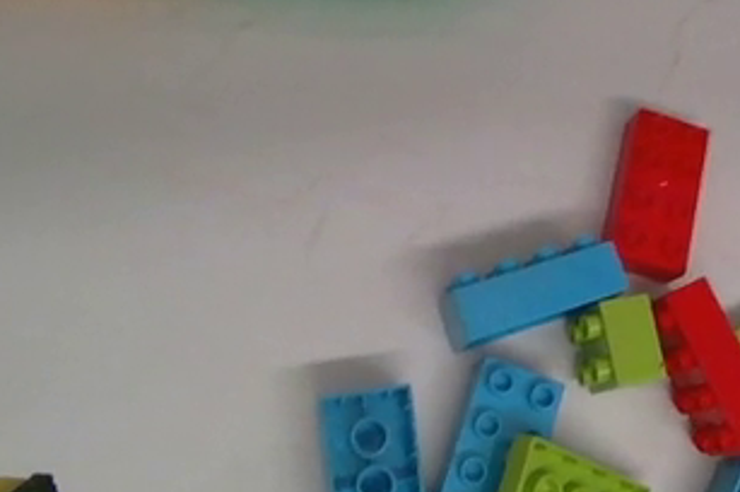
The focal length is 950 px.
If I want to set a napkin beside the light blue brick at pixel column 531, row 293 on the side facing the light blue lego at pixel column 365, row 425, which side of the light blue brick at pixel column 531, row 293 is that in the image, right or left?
left

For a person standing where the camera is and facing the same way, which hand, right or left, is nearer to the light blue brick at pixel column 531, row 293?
right

